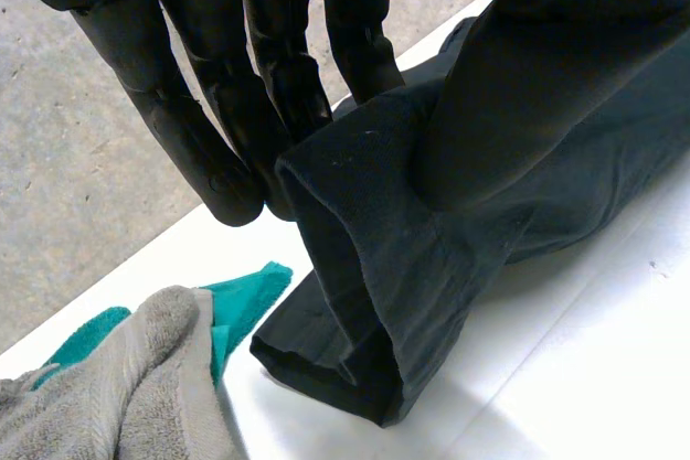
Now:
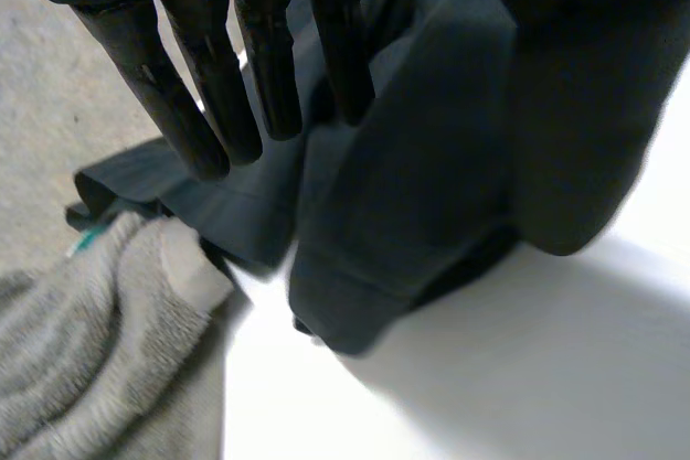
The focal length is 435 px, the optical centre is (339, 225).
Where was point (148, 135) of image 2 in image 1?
[152, 223]
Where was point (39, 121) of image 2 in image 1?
[50, 195]
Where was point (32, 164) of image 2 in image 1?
[30, 234]
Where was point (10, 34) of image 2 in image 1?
[49, 114]
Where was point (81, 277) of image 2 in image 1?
[84, 421]
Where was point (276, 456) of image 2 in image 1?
out of view
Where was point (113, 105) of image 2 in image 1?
[126, 189]
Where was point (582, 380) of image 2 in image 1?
out of view
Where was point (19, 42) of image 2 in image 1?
[55, 121]
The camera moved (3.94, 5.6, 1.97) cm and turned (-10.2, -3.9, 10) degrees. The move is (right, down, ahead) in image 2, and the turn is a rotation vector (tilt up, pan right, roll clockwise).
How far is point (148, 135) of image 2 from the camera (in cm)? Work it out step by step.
Same point in image 1: (152, 223)
Lens distortion: small
Without the rotation = (152, 223) rotated by (10.2, 3.9, -10) degrees = (180, 176)
Shift in y = 176 − 135 = 41 px
Pixels from centre = 176 − 225 = -49 px
Depth = (focal length × move down − pixels from centre × move ahead) / shift = (435 × 5.6 − (-49) × 1.97) / 41 = (2436 − (-96.53)) / 41 = 2532.53 / 41 = 61.8 cm
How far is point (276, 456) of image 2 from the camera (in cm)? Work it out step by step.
Same point in image 1: out of view, so can't triangulate
Depth by eye ≈ 17.5 cm
